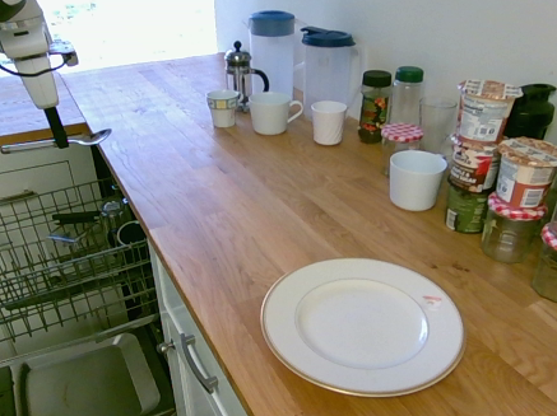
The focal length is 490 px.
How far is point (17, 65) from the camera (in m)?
0.747
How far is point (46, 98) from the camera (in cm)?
77.6
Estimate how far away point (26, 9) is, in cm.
76.0
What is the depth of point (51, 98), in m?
0.779
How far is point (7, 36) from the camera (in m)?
0.753
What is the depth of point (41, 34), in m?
0.761
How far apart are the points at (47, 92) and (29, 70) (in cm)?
3.9
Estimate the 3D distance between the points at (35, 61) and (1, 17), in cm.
7.7
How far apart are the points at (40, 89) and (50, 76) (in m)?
0.026
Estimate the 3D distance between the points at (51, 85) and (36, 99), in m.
0.033
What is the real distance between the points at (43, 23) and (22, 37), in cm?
5.7
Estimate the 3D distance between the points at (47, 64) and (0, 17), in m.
0.089
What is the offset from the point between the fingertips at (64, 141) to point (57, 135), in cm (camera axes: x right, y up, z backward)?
-0.2, 0.7, 2.2
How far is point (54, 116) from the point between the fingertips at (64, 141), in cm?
5.9
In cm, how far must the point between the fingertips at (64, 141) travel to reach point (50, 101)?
14.4
